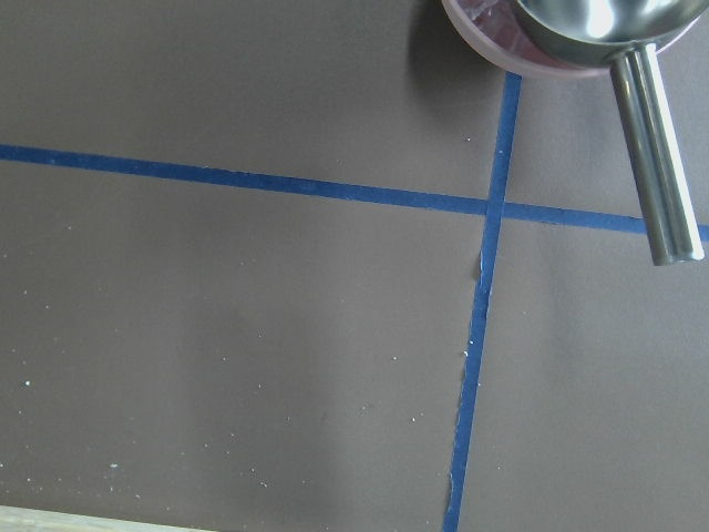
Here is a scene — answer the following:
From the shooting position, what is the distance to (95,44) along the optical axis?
329 mm

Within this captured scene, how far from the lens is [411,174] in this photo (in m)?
0.329

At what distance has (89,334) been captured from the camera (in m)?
0.343

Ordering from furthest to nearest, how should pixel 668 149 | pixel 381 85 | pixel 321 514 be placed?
pixel 321 514
pixel 381 85
pixel 668 149

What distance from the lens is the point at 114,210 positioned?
0.336 m

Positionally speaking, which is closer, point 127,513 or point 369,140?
point 369,140

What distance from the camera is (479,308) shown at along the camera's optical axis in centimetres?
33.5

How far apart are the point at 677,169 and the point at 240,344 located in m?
0.264

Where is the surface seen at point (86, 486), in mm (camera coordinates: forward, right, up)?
(351, -185, -153)

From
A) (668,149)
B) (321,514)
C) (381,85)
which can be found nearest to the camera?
(668,149)

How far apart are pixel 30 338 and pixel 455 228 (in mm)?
294

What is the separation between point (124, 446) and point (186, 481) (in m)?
0.049

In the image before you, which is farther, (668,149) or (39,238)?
(39,238)

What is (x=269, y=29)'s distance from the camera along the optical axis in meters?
0.325

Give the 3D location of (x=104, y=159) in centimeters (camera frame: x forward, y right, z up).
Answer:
(33.4, -16.4, 6.9)

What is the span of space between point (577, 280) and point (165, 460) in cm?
30.0

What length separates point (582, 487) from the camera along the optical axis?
0.342 m

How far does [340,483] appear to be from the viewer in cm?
34.6

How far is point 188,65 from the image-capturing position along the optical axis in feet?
1.076

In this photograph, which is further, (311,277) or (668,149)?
(311,277)

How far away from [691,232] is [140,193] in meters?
0.308

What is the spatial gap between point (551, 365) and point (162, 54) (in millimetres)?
322

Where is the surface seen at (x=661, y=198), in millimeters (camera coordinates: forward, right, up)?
(218, 130, 28)
